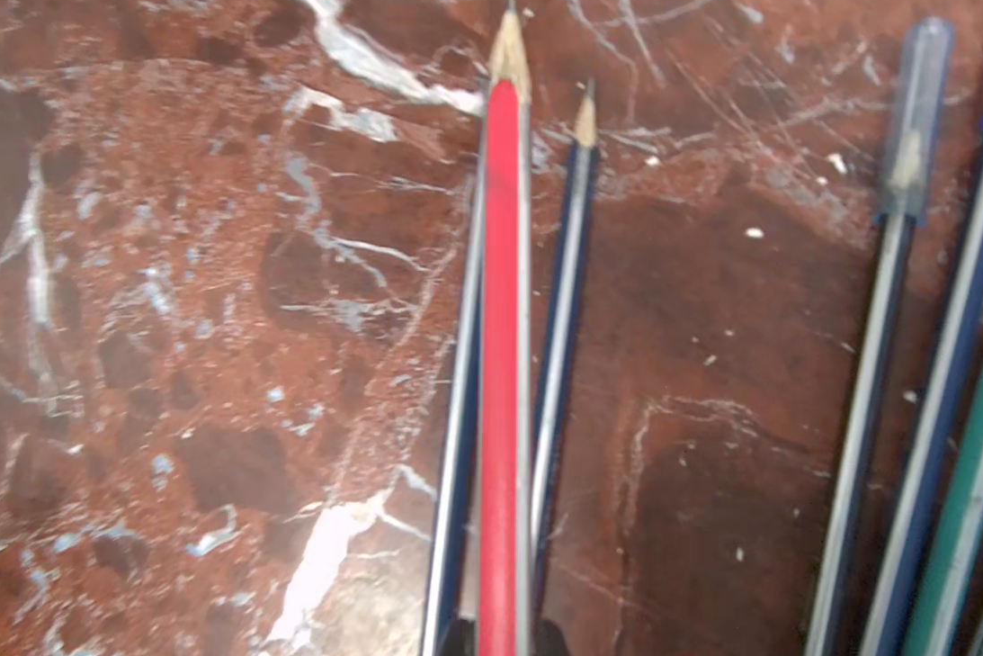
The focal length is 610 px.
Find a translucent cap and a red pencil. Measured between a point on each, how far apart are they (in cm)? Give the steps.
Translucent cap: pixel (927, 46), depth ~ 14.2 cm
Red pencil: pixel (502, 613), depth ~ 8.4 cm
Gap in the image plane ~ 13.9 cm
Depth gap = 14.2 - 8.4 = 5.8 cm
Total distance = sqrt(gap in the image plane**2 + depth gap**2) = sqrt(13.9**2 + 5.8**2) = 15.1 cm
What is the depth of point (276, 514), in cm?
16.0
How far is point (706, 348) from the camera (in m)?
0.146
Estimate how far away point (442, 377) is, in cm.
15.8
